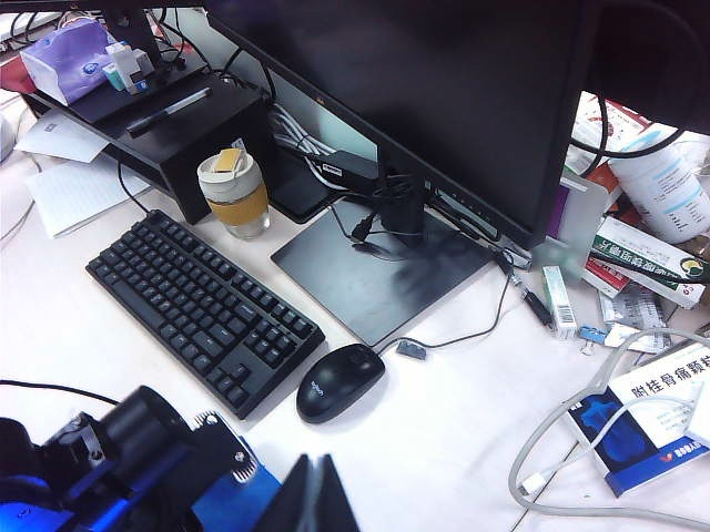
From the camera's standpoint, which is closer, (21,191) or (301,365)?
(301,365)

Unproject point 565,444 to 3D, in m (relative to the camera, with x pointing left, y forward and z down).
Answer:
(-0.208, 0.517, 0.184)

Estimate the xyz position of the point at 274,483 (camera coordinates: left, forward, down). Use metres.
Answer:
(0.086, 0.502, 0.218)

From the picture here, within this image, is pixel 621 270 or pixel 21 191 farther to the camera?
pixel 21 191

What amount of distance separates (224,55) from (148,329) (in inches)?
19.58

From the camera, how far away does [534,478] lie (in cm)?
49.1

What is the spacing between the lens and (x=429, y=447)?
53.0cm

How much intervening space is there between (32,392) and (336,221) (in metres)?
0.46

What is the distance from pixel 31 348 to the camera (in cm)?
67.9

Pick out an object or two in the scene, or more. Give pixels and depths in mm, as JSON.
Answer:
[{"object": "mouse", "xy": [341, 382], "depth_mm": 558}, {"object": "lidded cup", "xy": [234, 194], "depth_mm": 690}, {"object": "rag", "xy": [239, 500], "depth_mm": 497}, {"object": "table", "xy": [444, 444], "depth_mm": 530}, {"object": "black keyboard", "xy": [202, 307], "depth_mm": 649}]

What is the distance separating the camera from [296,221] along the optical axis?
2.574 feet

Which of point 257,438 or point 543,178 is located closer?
point 543,178

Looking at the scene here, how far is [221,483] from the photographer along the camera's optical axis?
0.51 meters

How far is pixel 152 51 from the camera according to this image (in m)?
0.86

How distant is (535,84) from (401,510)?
403mm

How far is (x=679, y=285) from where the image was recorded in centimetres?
56.5

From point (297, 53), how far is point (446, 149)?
211 millimetres

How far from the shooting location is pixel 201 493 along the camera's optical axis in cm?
41.5
